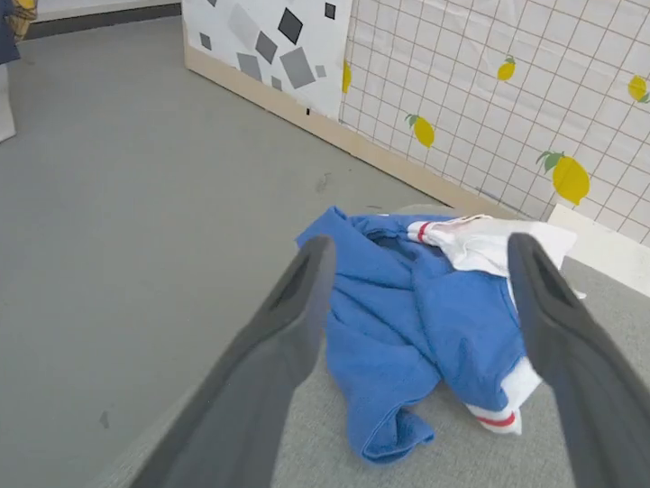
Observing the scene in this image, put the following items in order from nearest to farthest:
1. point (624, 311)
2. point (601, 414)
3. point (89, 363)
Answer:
point (601, 414), point (624, 311), point (89, 363)

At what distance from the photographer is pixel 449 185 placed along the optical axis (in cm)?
101.4

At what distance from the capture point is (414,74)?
3.029ft

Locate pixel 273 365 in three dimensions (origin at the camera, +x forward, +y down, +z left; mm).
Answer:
(79, 21, 9)

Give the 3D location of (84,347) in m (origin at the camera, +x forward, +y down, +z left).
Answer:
(0.730, 0.153, 0.355)

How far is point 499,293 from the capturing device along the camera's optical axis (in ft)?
0.99

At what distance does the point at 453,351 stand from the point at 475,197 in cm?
78.6

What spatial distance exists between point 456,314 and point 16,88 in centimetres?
140.5

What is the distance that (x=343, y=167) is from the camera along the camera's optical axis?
1134 millimetres

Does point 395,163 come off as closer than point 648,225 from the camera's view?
No

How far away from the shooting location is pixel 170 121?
1.22 metres

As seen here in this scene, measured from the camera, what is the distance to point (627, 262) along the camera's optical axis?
2.462ft

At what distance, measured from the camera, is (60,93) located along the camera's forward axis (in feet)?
4.17

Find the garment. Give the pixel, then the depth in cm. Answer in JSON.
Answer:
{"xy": [407, 325], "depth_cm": 29.8}

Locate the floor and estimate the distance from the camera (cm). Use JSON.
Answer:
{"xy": [101, 225], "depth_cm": 91.7}

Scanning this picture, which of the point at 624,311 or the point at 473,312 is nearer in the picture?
the point at 473,312

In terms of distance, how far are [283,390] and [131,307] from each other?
0.77 m

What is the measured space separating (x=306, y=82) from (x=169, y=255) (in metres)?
0.55

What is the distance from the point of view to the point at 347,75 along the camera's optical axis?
103.7 centimetres
